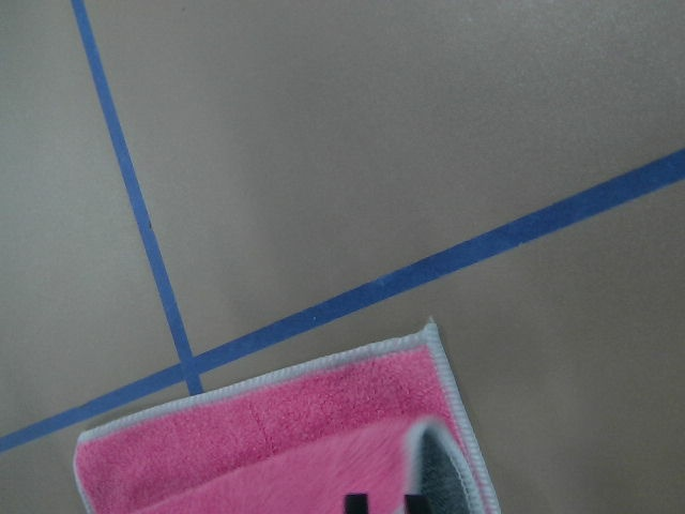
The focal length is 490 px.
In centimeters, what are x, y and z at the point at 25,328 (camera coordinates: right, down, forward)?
(-21.8, 5.0, 33.9)

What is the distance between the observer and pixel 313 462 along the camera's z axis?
0.24 meters

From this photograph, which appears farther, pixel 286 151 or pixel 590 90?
pixel 286 151

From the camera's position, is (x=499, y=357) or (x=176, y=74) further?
(x=176, y=74)

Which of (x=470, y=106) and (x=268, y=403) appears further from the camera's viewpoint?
(x=268, y=403)

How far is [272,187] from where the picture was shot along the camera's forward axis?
0.25m

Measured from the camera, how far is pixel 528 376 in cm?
19.6

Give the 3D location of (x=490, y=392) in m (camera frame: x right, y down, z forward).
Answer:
(0.061, 0.056, 0.202)

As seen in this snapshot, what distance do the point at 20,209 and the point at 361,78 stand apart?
0.26 m

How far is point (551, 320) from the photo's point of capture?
19.2cm

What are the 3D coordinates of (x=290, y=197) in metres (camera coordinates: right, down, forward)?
(-0.026, -0.029, 0.245)

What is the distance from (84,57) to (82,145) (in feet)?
0.18

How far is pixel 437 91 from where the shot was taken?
0.21 meters

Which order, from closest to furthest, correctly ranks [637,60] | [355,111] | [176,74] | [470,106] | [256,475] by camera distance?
[637,60] < [470,106] < [355,111] < [256,475] < [176,74]

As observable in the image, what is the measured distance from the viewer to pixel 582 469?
0.613ft

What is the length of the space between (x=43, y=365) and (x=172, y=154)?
17.4cm

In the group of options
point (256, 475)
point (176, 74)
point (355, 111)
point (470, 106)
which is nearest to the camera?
point (470, 106)

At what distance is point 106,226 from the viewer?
0.30m

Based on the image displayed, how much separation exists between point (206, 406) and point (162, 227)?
0.339 ft

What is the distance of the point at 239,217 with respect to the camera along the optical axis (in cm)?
25.9

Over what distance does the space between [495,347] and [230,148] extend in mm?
165

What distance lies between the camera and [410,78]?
219 mm

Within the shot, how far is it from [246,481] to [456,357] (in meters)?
0.13
